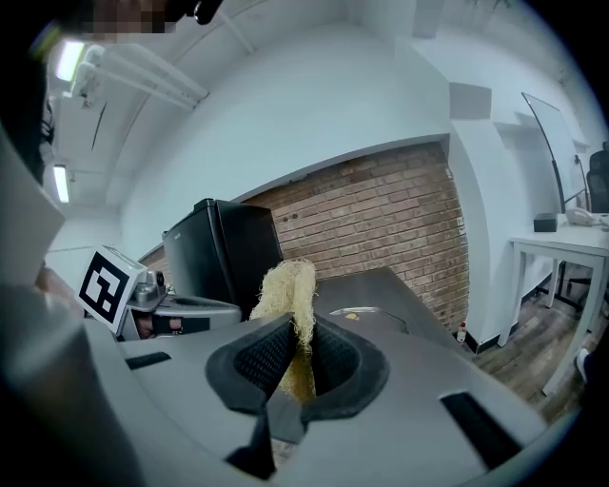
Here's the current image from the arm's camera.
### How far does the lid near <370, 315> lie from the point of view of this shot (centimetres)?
approx. 40.6cm

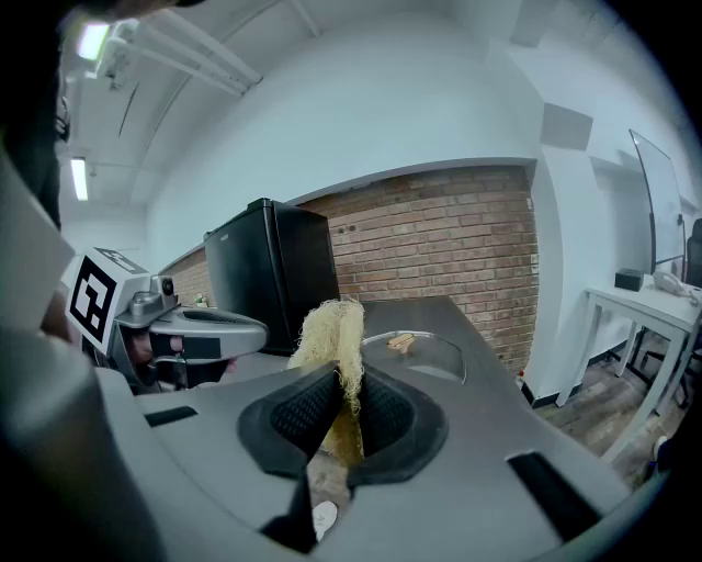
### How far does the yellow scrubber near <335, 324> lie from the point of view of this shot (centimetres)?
approx. 11.9cm

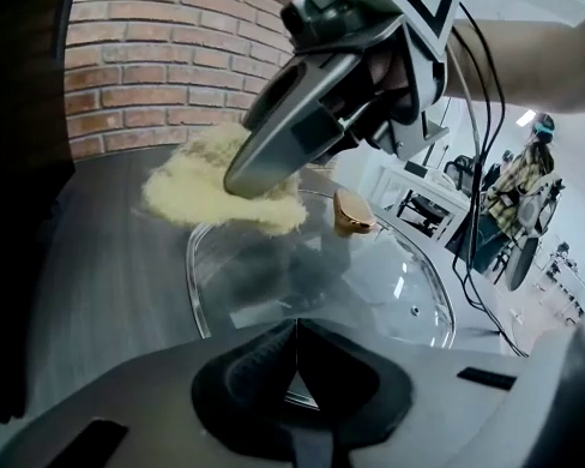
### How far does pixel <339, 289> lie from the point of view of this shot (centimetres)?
approx. 17.2cm

